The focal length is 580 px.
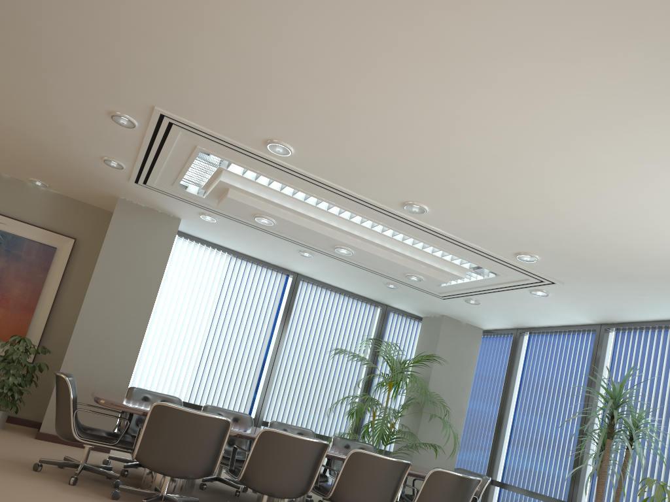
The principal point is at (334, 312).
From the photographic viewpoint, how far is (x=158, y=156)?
5.49 metres

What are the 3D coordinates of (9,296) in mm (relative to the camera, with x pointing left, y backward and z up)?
(4160, -7374, 203)

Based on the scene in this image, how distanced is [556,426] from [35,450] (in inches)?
248

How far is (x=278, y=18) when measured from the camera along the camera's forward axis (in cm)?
312

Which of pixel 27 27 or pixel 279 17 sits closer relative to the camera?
pixel 279 17

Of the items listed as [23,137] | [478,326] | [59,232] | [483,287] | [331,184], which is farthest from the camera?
[478,326]

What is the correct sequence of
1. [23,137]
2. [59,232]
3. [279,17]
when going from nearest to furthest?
[279,17] < [23,137] < [59,232]

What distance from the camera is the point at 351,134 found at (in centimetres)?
417

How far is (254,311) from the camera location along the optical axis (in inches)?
340

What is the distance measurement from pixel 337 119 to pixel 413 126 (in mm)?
544

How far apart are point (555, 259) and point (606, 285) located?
77 centimetres

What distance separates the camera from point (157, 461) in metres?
4.44

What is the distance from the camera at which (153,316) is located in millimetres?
7959

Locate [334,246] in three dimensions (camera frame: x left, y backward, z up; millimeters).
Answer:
(4, -6330, 720)

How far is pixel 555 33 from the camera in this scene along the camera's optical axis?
2.73m

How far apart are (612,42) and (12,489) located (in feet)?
15.3

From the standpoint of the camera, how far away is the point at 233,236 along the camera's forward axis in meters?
7.68

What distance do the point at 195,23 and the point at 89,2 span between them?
66 cm

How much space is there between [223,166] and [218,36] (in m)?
2.04

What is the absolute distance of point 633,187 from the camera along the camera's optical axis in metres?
3.92

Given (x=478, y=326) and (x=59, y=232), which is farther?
(x=478, y=326)

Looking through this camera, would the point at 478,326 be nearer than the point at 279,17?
No

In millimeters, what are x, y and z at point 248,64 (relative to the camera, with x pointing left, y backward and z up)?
(544, -3621, 1557)
